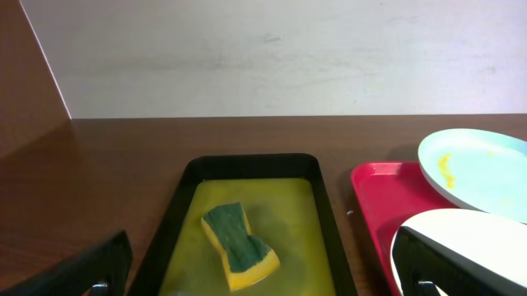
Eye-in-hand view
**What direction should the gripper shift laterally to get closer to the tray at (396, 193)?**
right

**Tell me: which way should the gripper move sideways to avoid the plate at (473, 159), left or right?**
left

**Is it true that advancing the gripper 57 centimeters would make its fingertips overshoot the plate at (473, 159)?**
yes

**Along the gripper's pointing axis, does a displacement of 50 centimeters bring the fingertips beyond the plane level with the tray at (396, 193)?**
yes

